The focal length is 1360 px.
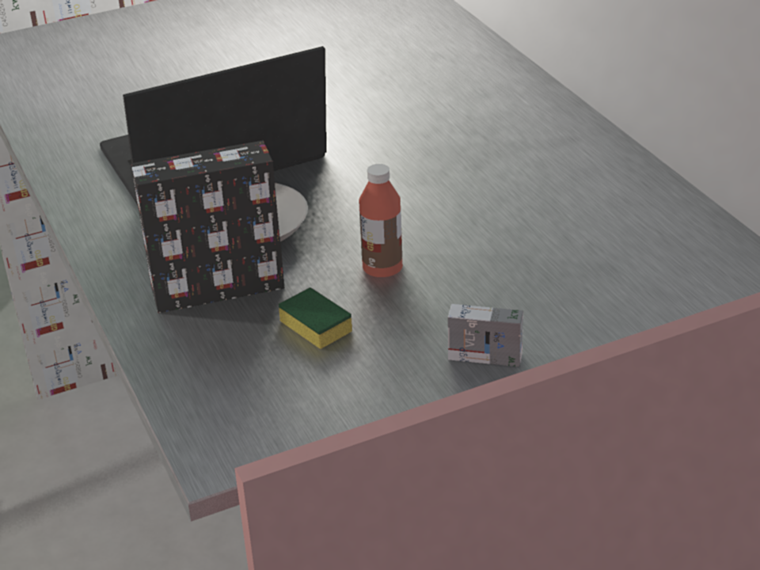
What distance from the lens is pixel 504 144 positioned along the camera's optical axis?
7.101 ft

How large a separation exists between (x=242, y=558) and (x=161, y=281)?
0.993m

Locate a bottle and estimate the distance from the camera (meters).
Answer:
(380, 224), 1.828 meters

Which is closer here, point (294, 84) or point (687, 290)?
point (687, 290)

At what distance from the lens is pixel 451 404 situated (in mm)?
1230

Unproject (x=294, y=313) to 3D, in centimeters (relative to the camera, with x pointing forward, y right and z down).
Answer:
(176.7, -11.1, 3.7)

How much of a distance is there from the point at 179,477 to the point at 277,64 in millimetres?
700

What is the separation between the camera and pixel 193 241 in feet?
5.845

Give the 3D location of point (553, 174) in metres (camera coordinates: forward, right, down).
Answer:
(2.084, 0.266, -0.169)

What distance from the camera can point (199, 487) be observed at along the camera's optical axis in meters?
1.553

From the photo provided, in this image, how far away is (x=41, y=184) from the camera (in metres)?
2.116

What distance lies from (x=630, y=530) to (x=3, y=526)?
1667 millimetres

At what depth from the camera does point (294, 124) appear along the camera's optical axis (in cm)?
208.3

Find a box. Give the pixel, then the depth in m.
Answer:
(210, 225), 1.775 m

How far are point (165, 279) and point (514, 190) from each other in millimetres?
563

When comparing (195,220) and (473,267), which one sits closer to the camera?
(195,220)

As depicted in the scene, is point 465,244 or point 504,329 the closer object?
point 504,329

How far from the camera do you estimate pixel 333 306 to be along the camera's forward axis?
177.7 centimetres

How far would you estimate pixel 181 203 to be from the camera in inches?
68.70
